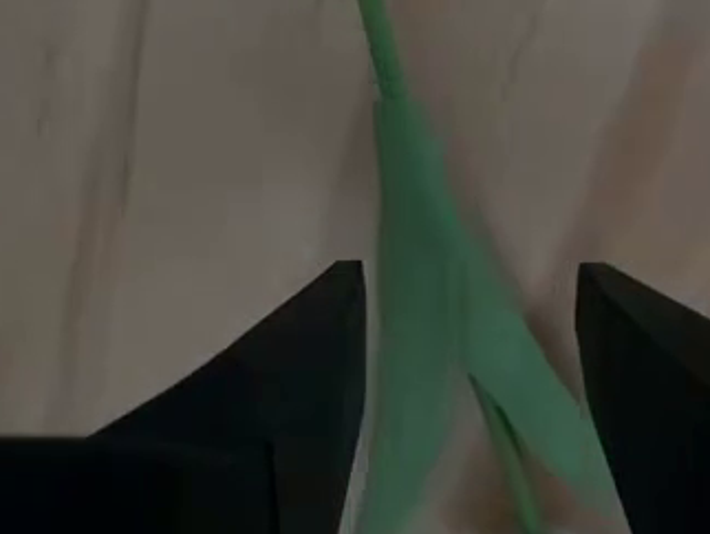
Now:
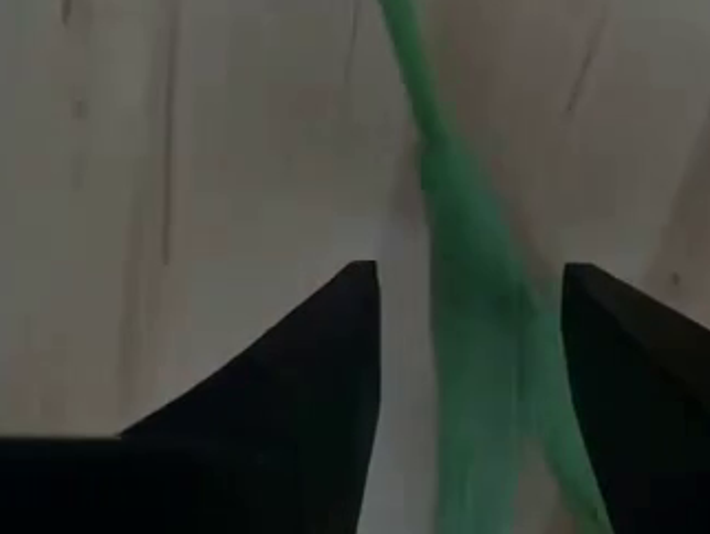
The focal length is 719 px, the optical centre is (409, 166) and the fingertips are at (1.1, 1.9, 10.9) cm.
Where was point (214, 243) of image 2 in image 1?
[170, 196]
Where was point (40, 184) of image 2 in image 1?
[0, 128]
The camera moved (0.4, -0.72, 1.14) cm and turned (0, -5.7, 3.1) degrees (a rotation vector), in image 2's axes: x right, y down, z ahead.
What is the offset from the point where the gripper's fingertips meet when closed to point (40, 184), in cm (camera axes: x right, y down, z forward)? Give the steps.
In image 1: (0, 128)
Lens distortion: small
With the camera's turn undone = (0, 128) rotated by (0, 5.7, -3.1) degrees = (89, 149)
Parallax in x = 89 − 40 = 49 px
Pixels from centre = 89 − 409 = -320 px
Depth = (focal length × move right − pixels from centre × move ahead) / parallax = (719 × 0.4 − (-320) × 1.14) / 49 = (287.6 − (-364.8)) / 49 = 652.4 / 49 = 13.3 cm
Right of the camera = (x − centre x) × depth / focal length = (40 − 409) × 13.3 / 719 = -6.8 cm
Down from the camera = (y − centre y) × depth / focal length = (184 − 166) × 13.3 / 719 = 0.3 cm
Offset = (right, down, depth) − fingertips = (-6.8, 0.3, 13.3) − (1.1, 1.9, 10.9) = (-7.9, -1.6, 2.4) cm
If I closed now, would that point be between the fingertips? no
